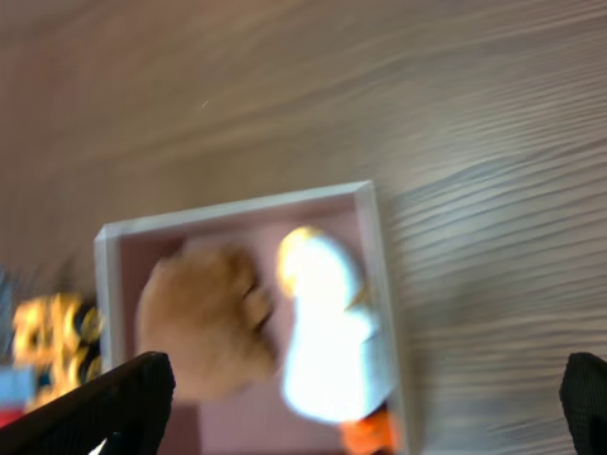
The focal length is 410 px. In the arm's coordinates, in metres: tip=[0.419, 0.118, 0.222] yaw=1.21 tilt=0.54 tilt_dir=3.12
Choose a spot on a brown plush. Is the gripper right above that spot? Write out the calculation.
Brown plush: at (202, 311)
Spot straight below the gripper: (420, 293)
Gap right in the picture: about -0.145 m
Gap up in the picture: about -0.011 m
Picture right, in the arm's axes = (cos(yaw), sin(yaw)) = (cos(1.21), sin(1.21)) = (0.353, 0.936)
Picture up, in the arm's axes = (-sin(yaw), cos(yaw)) = (-0.936, 0.353)
Move = gap right * picture right + gap up * picture up = -0.145 * (0.353, 0.936) + (-0.011) * (-0.936, 0.353) = (-0.041, -0.140) m
Goal = tip + move = (0.419, 0.118) + (-0.041, -0.140) = (0.378, -0.022) m
Length of the move = sqrt((-0.041)^2 + (-0.140)^2) = 0.146 m
Lined up (within 0.02 m)? 0.146 >= 0.02, so no
